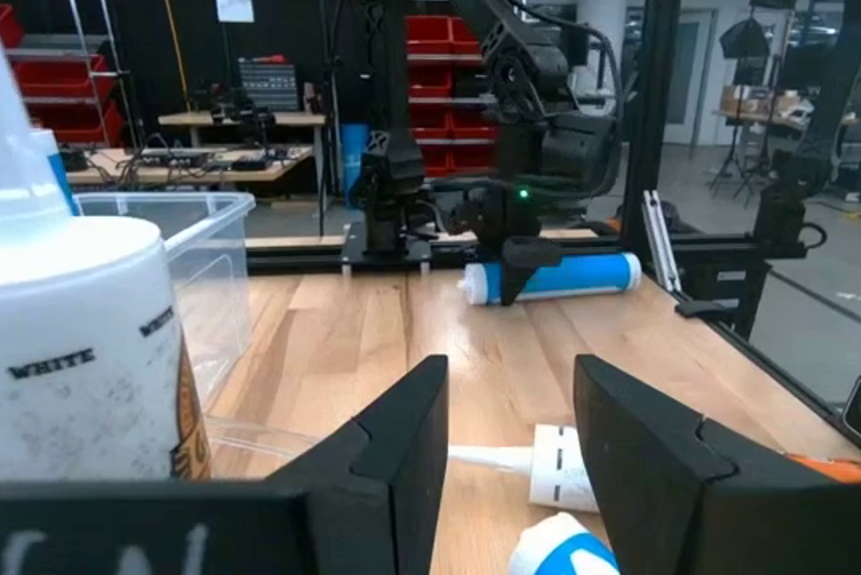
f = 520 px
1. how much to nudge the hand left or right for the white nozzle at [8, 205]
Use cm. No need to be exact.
left 10 cm
